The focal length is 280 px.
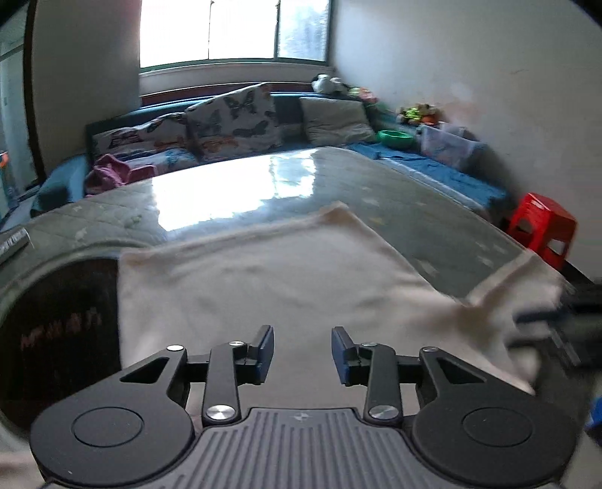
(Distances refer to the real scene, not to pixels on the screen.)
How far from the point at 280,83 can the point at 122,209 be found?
2.346 meters

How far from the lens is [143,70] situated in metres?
1.676

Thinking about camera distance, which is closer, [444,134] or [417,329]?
[417,329]

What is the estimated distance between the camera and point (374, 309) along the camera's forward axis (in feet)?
0.738

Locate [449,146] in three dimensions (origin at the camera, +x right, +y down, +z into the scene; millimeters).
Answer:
(1056, -844, 1671)

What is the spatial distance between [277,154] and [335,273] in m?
0.401

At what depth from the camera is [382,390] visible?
0.072 m

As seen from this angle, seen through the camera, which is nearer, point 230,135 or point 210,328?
point 210,328

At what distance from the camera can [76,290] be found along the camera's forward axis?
22.0cm

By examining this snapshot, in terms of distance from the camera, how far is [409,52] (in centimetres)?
176.6

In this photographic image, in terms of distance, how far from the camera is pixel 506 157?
1510mm

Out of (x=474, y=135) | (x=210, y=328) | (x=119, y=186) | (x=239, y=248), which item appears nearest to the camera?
(x=210, y=328)

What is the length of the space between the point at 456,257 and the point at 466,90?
82.17 inches

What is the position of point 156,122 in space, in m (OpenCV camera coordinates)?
(-0.865, -0.844, 1.347)

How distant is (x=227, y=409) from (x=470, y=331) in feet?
0.717

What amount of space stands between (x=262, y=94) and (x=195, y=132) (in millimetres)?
531

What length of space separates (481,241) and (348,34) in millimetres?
2987

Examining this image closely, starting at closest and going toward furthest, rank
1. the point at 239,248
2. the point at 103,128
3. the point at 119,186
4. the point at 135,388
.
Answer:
the point at 135,388 → the point at 239,248 → the point at 119,186 → the point at 103,128

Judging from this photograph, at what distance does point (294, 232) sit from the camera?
0.313 meters

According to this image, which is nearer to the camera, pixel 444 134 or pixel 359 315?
pixel 359 315

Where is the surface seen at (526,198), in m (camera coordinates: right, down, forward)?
(1.241, -0.367, 1.148)

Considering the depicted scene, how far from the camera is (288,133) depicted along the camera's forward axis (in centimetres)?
194.5

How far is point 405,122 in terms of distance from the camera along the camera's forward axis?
6.594ft
